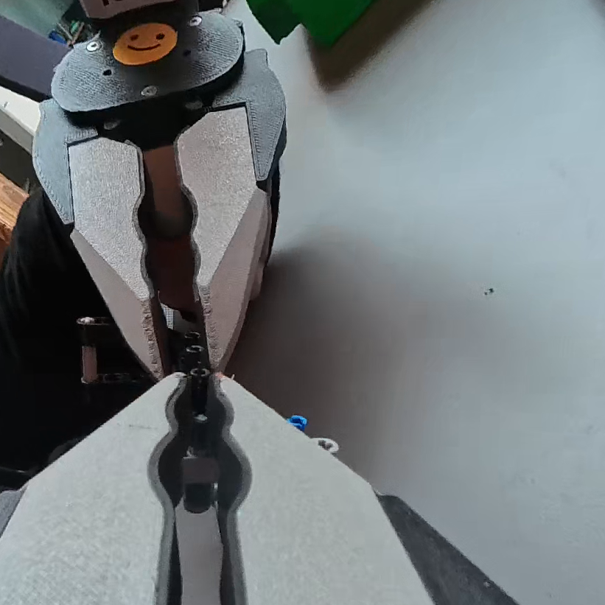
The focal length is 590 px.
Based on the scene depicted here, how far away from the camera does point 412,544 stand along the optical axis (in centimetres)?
8.4

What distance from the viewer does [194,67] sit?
0.779ft

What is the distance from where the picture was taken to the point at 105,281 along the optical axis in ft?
0.608

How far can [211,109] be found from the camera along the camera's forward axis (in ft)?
0.755

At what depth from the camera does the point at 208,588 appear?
0.196m

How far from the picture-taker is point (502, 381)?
0.578ft

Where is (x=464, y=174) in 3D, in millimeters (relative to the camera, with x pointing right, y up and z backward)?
(57, 42, -250)

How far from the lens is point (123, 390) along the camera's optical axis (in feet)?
1.293

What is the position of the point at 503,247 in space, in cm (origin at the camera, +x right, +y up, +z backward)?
(6.1, 1.3, -21.0)

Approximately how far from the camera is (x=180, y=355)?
173mm

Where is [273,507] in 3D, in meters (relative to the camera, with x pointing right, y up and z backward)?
(-0.005, -0.032, -0.089)

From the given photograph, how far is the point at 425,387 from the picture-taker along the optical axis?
0.632 ft

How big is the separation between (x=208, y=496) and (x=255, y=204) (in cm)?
9.7
